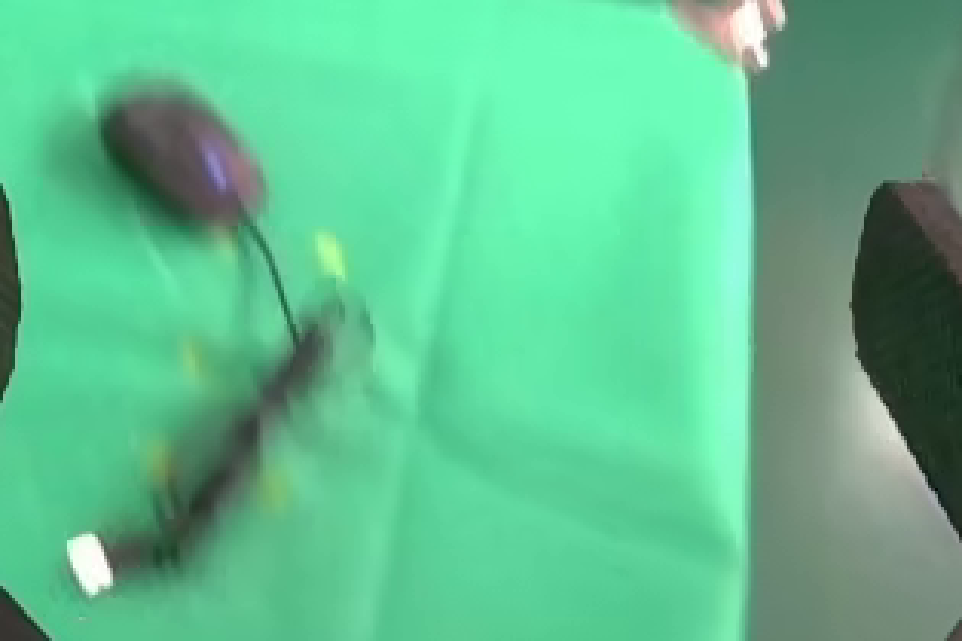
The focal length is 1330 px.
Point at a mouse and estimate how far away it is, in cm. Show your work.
Location: (166, 135)
Edges: (123, 94), (248, 219)
Size in the image = sqrt((248 - 123)^2 + (219 - 94)^2) = 177 px
True size ≈ 9.2 cm
Distance from the camera = focal length * true size / size in the image = 1330 * 9.2 / 177 = 69.1 cm
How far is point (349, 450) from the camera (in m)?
0.58
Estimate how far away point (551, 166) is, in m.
0.70
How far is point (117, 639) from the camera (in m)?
0.52
